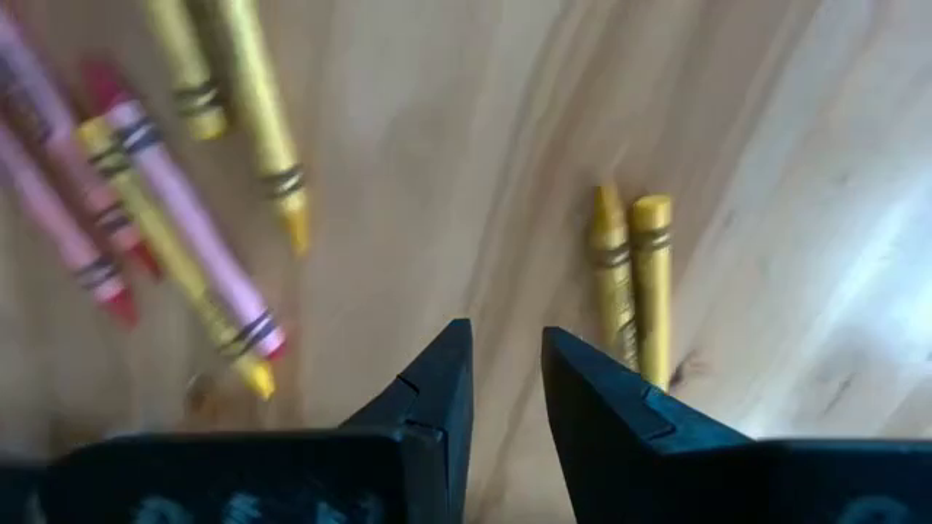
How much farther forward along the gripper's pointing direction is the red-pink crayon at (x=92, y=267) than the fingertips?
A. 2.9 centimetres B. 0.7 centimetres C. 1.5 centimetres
A

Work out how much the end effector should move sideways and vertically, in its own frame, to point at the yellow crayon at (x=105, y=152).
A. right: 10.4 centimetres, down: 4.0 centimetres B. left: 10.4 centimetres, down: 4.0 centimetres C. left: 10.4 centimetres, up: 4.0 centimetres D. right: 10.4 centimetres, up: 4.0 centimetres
C

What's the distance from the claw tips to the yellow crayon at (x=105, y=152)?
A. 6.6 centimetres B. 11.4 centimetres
B

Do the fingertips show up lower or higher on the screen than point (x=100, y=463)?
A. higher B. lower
A

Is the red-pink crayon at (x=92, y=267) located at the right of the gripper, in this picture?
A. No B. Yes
A

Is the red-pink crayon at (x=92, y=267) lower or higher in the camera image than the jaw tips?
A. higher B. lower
A

